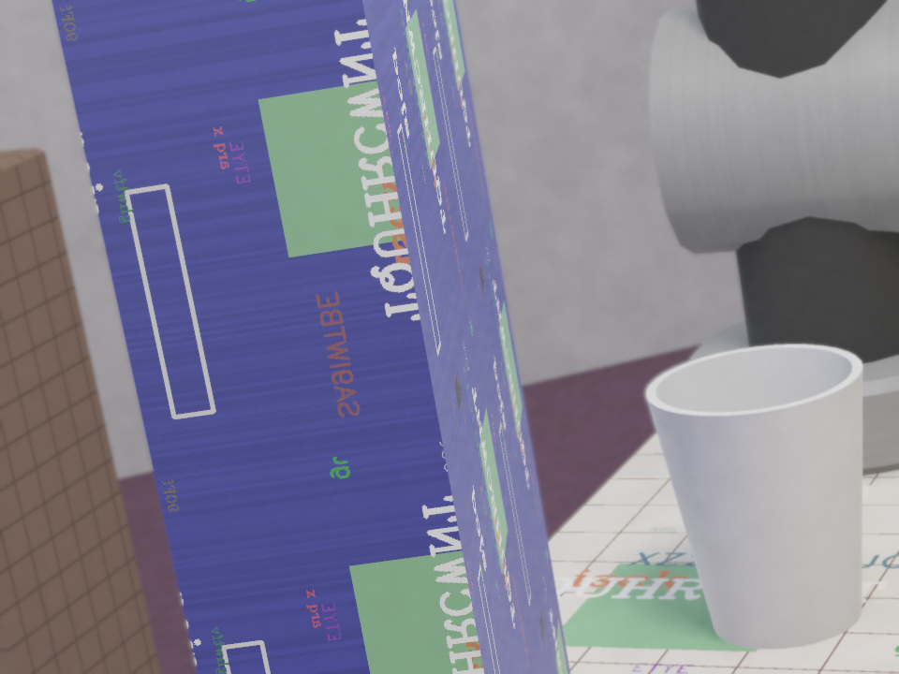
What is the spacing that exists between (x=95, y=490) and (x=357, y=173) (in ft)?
3.88

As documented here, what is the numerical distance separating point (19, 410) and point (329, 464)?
1096 millimetres

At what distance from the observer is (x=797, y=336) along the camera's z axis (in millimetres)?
862

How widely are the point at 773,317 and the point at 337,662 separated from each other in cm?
43.3

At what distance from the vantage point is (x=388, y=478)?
1.486 feet

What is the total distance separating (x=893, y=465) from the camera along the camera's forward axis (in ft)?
2.77

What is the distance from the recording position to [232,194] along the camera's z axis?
0.44 m

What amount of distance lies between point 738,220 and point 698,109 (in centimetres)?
4.4

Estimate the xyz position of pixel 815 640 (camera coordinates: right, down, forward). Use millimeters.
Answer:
(111, 92, 716)

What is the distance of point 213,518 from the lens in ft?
1.50

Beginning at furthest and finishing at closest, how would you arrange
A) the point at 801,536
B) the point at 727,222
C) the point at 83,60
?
the point at 727,222 > the point at 801,536 > the point at 83,60

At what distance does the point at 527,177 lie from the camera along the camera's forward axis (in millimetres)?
3373

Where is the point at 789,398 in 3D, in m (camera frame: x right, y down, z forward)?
(0.108, 0.019, 0.745)

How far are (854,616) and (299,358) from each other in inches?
12.85

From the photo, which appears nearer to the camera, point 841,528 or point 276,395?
point 276,395

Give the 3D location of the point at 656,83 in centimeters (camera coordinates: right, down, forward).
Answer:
(7.5, -9.1, 84.6)

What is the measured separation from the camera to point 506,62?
3327mm

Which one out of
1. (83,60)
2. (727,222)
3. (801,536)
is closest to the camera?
(83,60)

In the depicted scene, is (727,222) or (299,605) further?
(727,222)

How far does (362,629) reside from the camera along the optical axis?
462mm

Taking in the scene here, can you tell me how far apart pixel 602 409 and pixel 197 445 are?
2.83m

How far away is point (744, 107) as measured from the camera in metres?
0.83
